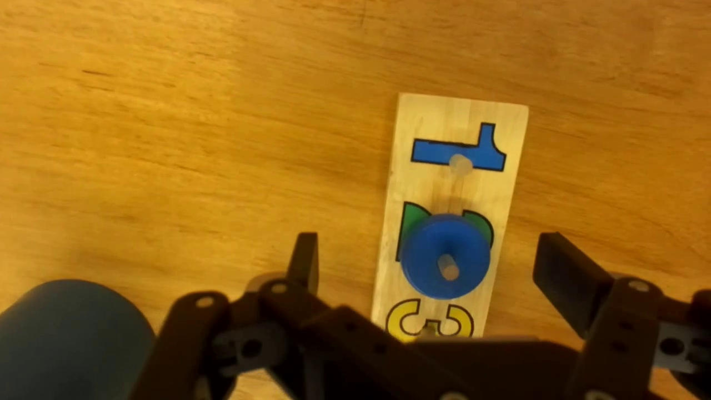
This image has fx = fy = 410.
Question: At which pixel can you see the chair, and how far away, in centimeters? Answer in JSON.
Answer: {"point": null, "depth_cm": null}

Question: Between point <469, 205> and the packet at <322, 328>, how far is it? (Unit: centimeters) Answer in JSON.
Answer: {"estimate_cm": null}

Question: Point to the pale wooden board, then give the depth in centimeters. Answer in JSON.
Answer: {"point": [428, 111], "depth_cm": 17.0}

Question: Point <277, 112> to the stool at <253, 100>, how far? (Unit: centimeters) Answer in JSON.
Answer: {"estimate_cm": null}

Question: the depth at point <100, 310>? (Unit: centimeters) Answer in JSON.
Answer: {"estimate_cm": 19.3}

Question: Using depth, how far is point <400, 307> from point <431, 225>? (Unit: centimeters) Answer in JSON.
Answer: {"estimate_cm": 4.6}

